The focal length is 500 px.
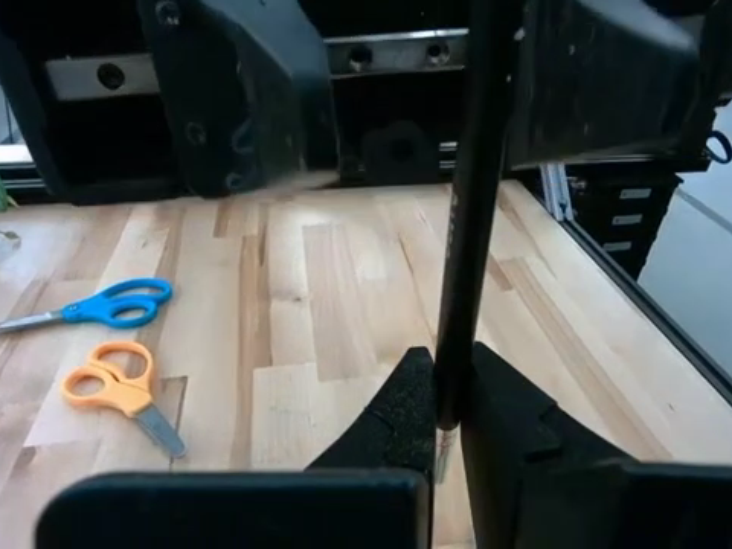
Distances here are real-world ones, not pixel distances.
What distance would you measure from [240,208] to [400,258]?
0.635 ft

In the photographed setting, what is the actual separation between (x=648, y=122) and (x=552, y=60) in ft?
0.109

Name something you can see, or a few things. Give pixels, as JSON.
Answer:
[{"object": "thin dark brush", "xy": [458, 229]}]

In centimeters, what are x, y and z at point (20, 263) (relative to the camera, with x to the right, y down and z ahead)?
(-30.6, -1.0, 45.2)

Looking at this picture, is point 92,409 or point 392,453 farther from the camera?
point 92,409

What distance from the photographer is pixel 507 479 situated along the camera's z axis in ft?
0.203

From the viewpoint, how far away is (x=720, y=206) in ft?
7.683

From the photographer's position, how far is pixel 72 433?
0.303 metres

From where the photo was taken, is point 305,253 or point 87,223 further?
point 87,223

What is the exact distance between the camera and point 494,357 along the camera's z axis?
3.69 inches

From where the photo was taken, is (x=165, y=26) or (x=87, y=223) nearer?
(x=165, y=26)

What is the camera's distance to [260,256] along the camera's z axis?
1.520ft

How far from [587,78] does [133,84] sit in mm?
104

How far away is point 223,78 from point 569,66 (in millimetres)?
71

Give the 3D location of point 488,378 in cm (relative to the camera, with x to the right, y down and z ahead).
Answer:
(2.1, 1.8, 8.4)

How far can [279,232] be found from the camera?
50.0 centimetres

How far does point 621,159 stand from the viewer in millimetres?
611

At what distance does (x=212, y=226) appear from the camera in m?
0.507
